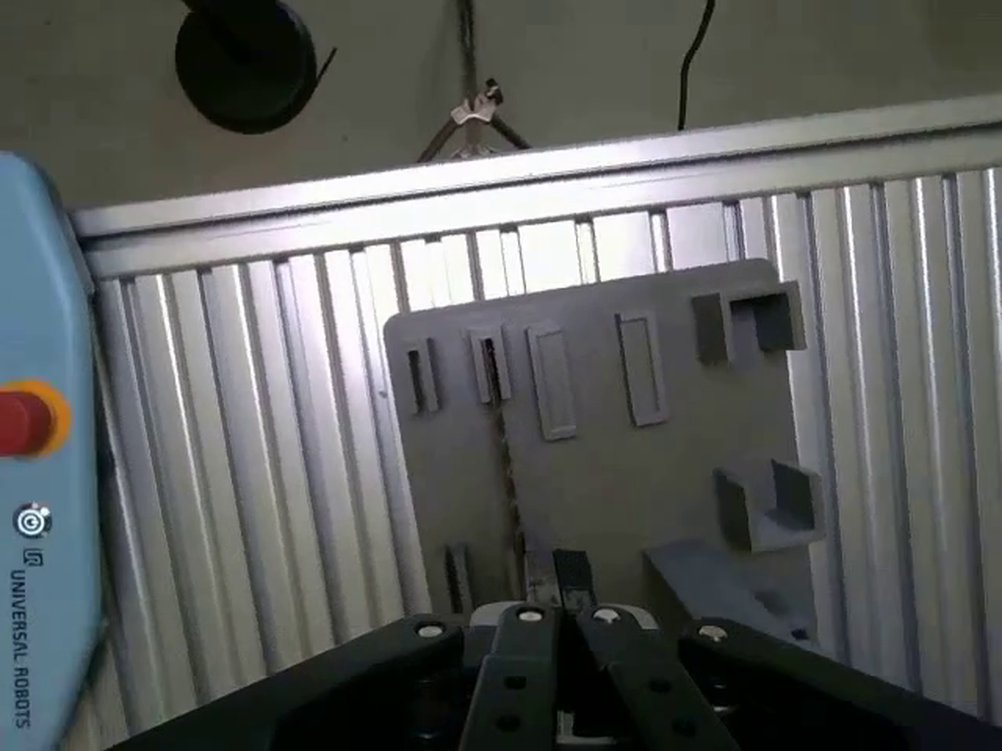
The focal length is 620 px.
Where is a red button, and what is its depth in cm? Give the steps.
Pixel: (25, 418)
Edges: (26, 393), (26, 454)
Size in the image = 454 − 393 = 61 px
Actual size ≈ 2.7 cm
Depth = focal length × actual size ÷ size in the image = 620 × 2.7 ÷ 61 = 27.4 cm
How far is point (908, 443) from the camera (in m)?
0.337
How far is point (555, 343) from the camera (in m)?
0.313
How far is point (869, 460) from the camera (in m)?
0.338
